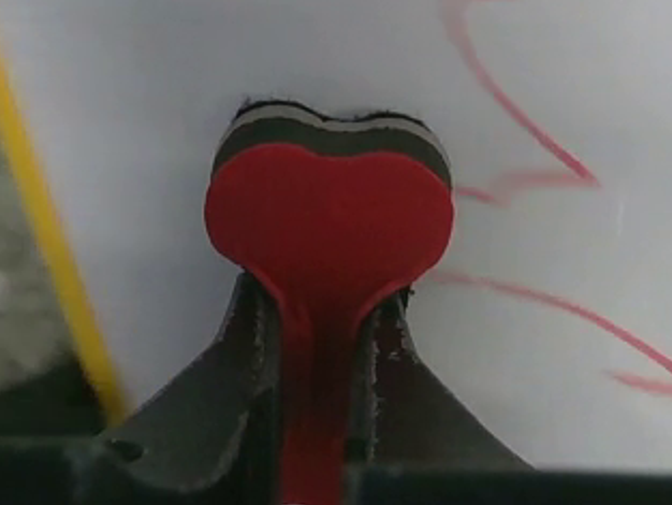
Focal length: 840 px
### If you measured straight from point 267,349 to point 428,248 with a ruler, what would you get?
Roughly 2.9 cm.

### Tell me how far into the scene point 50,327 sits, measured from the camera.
Roughly 18.8 cm.

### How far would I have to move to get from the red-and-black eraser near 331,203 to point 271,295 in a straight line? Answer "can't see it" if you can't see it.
Roughly 1.6 cm.

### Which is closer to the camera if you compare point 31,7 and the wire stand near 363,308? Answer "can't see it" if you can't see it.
can't see it

